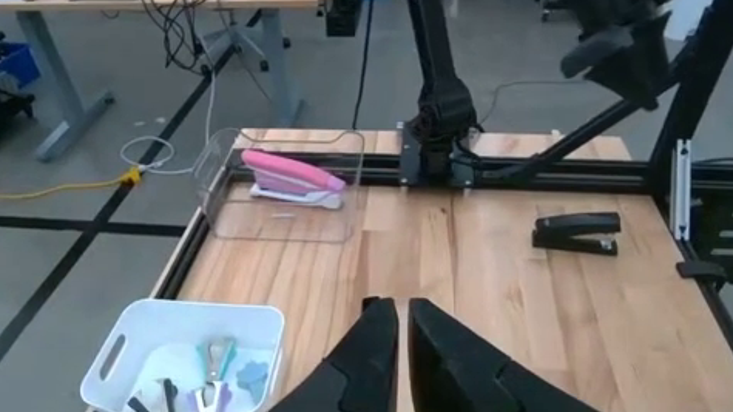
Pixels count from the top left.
| required jaw opening for the pink stapler at pixel x=290, y=181 (m) | 0.069 |
| farther one between the white bin at pixel x=161, y=330 and the pink stapler at pixel x=290, y=181 | pink stapler |
| the pink stapler at pixel x=290, y=181 real-world length (m) | 0.153 |
